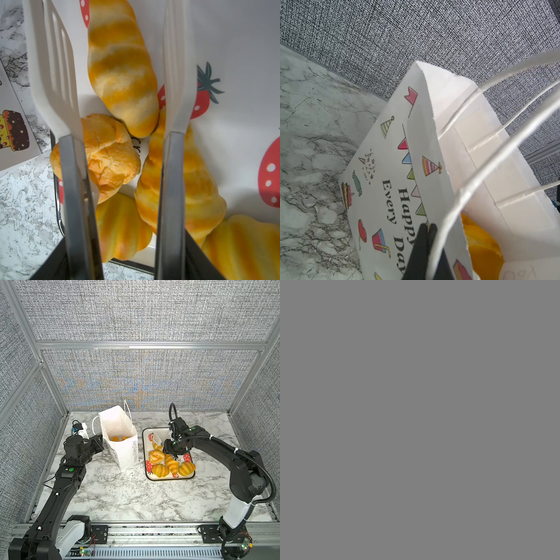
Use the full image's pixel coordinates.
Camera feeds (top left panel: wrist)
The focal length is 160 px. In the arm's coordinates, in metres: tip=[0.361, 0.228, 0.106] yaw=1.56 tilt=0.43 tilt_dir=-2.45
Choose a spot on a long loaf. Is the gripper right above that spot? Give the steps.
Long loaf: pixel (120, 72)
Where the gripper would land: (144, 182)
Error right in the image ≈ -0.021 m
Error up in the image ≈ 0.093 m
Image right, in the arm's axes = (cos(yaw), sin(yaw)) = (cos(1.56), sin(1.56)) = (0.011, 1.000)
Image up, in the arm's axes = (-sin(yaw), cos(yaw)) = (-1.000, 0.011)
Move = error right × image right + error up × image up = -0.021 × (0.011, 1.000) + 0.093 × (-1.000, 0.011) = (-0.093, -0.020) m
New position = tip + move = (0.361, 0.228) + (-0.093, -0.020) = (0.268, 0.208) m
Length of the move = √((-0.093)² + (-0.020)²) = 0.095 m
Lined up (within 0.02 m)? 0.095 ≥ 0.02, so no
